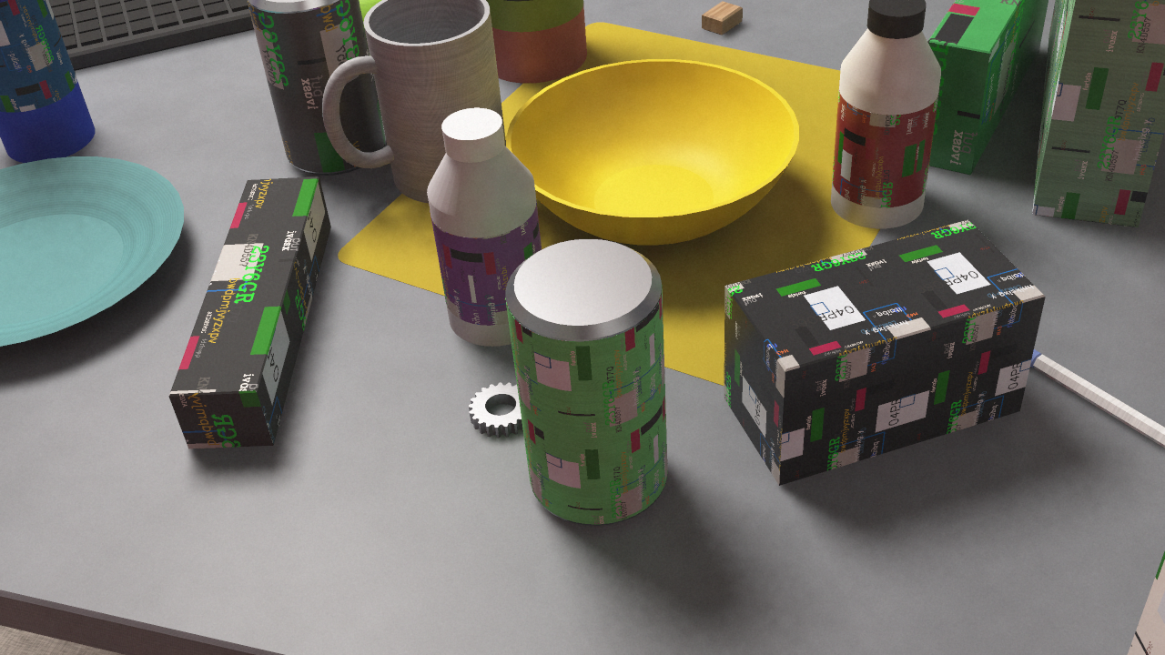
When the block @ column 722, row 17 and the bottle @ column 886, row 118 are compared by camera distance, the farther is the block.
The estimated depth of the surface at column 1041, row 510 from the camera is 0.584 m.
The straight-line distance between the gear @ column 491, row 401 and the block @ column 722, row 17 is 0.411 m.
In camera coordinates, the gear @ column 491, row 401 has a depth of 0.656 m.
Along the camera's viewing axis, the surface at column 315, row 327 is 0.717 m out.
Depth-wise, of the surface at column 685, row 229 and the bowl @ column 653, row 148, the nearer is the surface at column 685, row 229.
